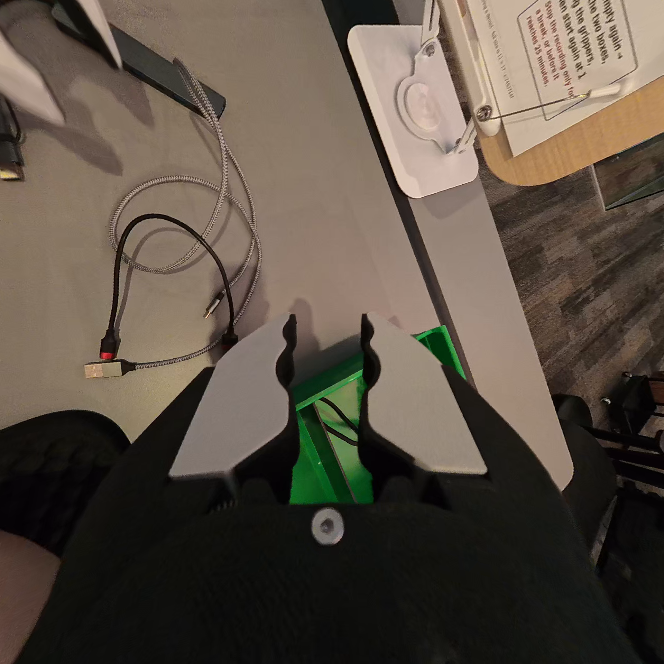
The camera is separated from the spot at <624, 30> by 19cm.
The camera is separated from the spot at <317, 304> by 33cm.
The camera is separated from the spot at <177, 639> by 4cm.
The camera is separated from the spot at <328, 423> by 33cm.
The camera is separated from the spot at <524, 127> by 24cm.
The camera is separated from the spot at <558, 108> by 23cm.
